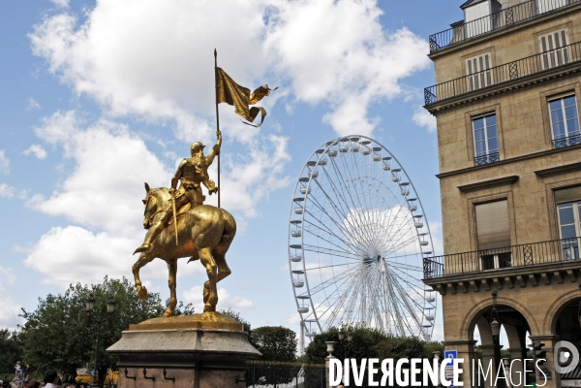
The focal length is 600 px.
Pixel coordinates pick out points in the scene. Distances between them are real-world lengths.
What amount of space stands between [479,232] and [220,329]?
1862 cm

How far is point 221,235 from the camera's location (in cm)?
1023

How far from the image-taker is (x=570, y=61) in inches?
968

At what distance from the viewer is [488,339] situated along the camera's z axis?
28.0 meters

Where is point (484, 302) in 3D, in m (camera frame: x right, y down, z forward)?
(7.92, 4.40, 24.48)

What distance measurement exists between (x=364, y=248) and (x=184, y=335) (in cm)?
3218

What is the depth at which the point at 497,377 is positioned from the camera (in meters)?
25.7

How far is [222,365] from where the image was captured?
9320 mm

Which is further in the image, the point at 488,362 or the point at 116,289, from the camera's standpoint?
the point at 116,289

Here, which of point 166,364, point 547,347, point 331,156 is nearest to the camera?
point 166,364

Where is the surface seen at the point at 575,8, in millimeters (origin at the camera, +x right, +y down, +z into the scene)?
(11838, -7698, 24922)

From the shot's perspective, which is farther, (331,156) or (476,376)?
(331,156)

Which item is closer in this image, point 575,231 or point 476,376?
point 575,231

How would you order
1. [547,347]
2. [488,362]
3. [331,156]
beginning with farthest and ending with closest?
1. [331,156]
2. [488,362]
3. [547,347]

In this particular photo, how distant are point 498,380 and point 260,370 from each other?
1687 centimetres

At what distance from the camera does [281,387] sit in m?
19.2

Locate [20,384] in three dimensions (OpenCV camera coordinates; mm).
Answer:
(-9426, 6651, 20984)

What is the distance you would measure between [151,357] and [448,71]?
22912 millimetres

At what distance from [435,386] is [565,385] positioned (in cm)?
1170

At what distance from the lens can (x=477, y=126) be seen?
88.8ft

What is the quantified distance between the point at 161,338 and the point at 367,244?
32.3 meters

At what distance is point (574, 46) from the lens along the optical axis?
24.7 m

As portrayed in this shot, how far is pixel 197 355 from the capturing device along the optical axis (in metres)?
9.14
